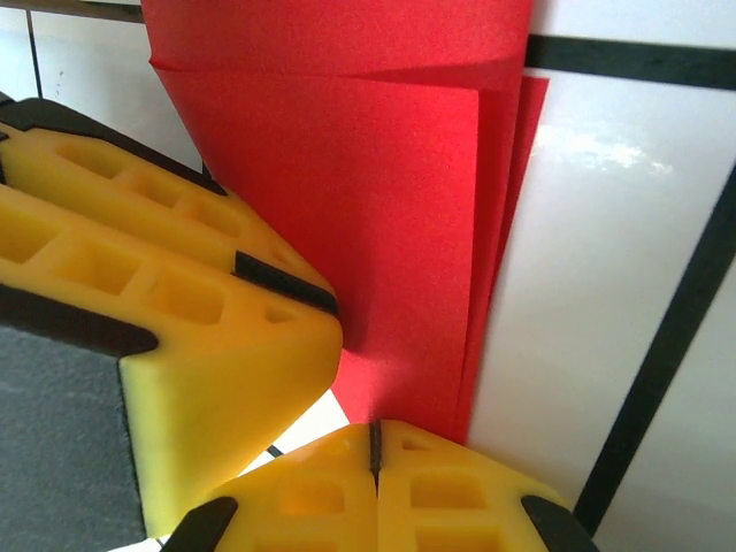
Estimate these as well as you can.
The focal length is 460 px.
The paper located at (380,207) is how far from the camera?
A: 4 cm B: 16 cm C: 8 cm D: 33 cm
C
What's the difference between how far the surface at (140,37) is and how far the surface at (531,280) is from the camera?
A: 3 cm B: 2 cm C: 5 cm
C
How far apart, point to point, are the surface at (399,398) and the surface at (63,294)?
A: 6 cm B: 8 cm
A
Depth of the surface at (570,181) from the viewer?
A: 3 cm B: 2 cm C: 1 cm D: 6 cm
D
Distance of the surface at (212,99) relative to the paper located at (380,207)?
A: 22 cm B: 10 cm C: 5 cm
C
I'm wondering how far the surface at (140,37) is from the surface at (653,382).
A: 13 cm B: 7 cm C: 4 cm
A
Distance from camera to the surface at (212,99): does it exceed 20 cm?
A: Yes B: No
B
